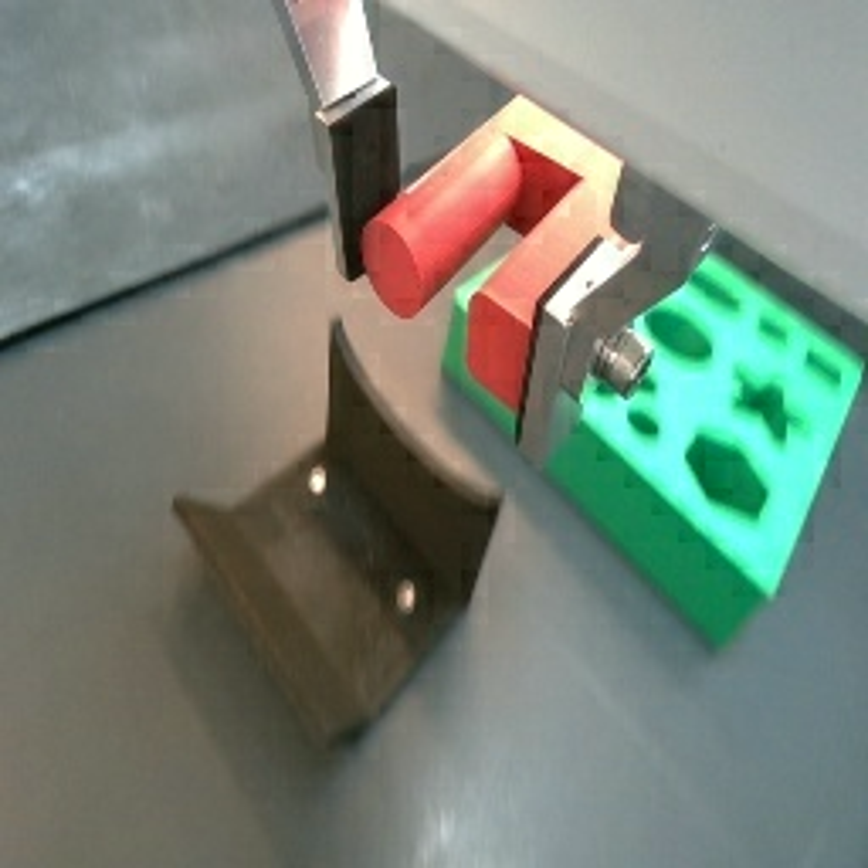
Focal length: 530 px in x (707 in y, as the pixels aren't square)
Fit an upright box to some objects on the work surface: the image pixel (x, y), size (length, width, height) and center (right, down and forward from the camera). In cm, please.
- black curved bracket: [350, 564], [11.7, 10.4, 6.1], [-5.2, 4.2, 26.8] cm

